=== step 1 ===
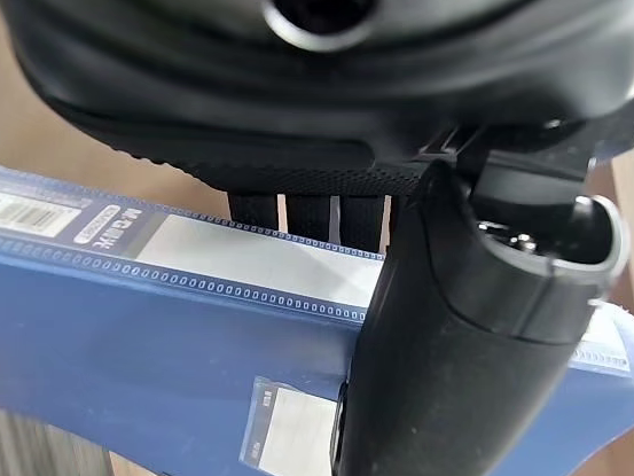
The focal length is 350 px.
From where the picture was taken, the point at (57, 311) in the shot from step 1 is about 11.2 cm away.
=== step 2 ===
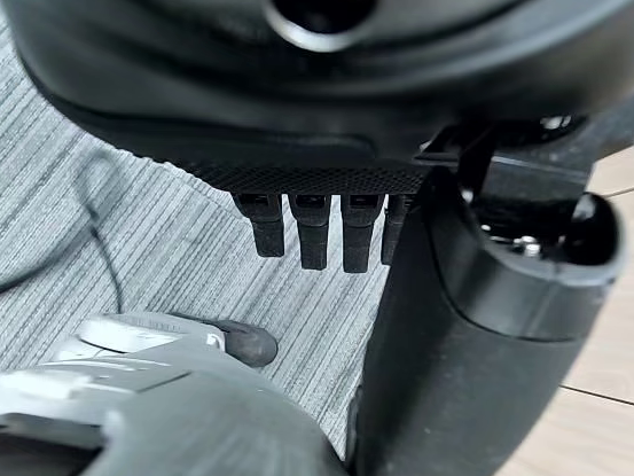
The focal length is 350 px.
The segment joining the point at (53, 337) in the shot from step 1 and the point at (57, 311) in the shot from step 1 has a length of 1.6 cm.
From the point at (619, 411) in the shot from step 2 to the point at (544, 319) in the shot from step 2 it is 55.7 cm.
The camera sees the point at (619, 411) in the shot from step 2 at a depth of 41.3 cm.
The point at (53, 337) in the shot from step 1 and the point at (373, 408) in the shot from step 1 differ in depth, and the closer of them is the point at (373, 408) in the shot from step 1.
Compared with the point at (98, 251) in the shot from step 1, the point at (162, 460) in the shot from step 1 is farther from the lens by 5.4 cm.
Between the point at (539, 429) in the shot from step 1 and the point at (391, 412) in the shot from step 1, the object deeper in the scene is the point at (539, 429) in the shot from step 1.
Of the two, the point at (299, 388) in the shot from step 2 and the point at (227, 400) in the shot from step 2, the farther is the point at (299, 388) in the shot from step 2.
